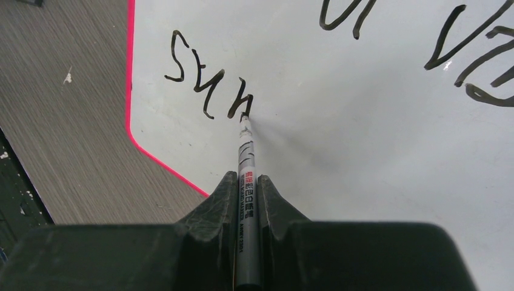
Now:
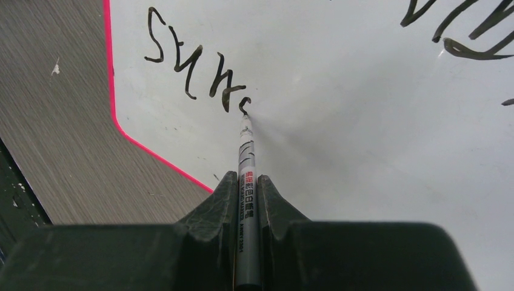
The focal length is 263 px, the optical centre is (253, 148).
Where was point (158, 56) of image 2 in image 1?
[179, 76]
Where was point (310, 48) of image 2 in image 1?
[333, 82]
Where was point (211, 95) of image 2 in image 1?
[229, 116]
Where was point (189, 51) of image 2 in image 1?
[210, 74]
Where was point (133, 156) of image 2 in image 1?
[142, 167]
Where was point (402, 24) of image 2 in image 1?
[426, 67]
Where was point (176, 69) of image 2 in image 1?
[195, 89]
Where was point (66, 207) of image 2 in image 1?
[74, 216]
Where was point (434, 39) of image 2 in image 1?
[457, 84]
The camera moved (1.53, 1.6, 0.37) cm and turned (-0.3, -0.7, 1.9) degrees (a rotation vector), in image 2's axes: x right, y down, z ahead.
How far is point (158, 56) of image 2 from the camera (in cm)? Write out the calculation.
Same point in image 1: (179, 76)
Lens distortion: small
With the camera's turn undone = (179, 76) rotated by (0.3, 0.7, -1.9) degrees = (180, 77)
Shift in x = 180 - 158 = 22 px
Pixels from centre = 180 - 253 = -73 px
Depth = (focal length * move right - pixels from centre * move ahead) / shift = (263 * 1.53 - (-73) * 0.37) / 22 = (402.39 - (-27.01)) / 22 = 429.4 / 22 = 19.5 cm
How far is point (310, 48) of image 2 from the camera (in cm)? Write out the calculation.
Same point in image 1: (333, 82)
Lens distortion: small
With the camera's turn undone = (333, 82) rotated by (0.3, 0.7, -1.9) degrees = (334, 78)
Shift in y = 78 - 48 = 30 px
Pixels from centre = 78 - 148 = -70 px
Depth = (focal length * move down - pixels from centre * move ahead) / shift = (263 * 1.6 - (-70) * 0.37) / 30 = (420.8 - (-25.9)) / 30 = 446.7 / 30 = 14.9 cm
